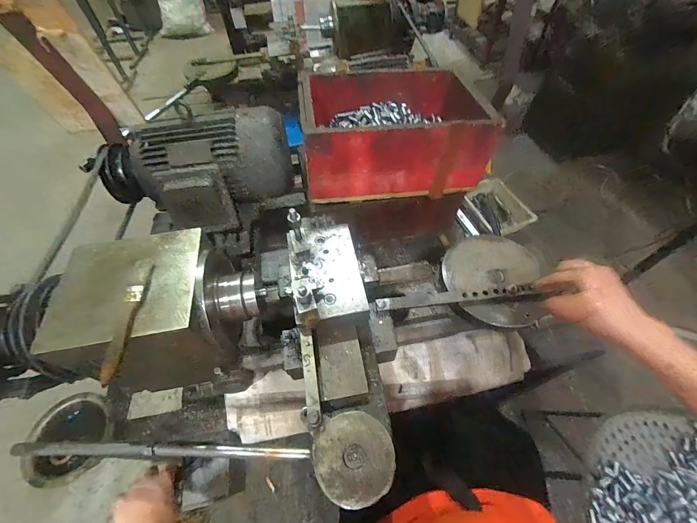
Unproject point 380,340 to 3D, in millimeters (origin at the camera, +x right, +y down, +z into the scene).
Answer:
(51, 128, 491)

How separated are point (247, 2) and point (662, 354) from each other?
2.727m

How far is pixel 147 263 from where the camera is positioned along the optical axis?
40.0 centimetres

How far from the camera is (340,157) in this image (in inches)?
21.38

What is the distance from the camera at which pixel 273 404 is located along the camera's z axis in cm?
55.7

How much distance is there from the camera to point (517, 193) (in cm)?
230.5

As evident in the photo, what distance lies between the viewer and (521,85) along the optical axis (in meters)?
2.182

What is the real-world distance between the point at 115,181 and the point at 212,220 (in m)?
0.230

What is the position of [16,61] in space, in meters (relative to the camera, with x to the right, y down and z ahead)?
(-0.658, -0.398, 0.605)

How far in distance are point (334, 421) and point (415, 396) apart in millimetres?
228

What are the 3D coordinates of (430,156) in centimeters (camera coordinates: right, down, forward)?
(15.1, -19.2, 55.8)

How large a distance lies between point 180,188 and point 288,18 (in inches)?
93.40

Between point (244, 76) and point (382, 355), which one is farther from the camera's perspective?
point (244, 76)

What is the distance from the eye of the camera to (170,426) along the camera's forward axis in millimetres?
568

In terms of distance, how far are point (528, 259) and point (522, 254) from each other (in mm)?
15

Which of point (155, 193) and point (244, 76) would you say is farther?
point (244, 76)

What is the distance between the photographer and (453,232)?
0.805 metres

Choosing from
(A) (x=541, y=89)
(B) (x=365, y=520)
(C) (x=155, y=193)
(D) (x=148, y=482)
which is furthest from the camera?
(A) (x=541, y=89)

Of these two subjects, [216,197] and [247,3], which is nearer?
[216,197]

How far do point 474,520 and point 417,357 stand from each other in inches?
9.68

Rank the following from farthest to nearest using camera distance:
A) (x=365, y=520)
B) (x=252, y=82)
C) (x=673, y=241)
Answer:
(x=673, y=241) > (x=252, y=82) > (x=365, y=520)

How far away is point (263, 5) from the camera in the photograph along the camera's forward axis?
210.2 centimetres

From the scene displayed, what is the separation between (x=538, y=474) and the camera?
1.776 feet
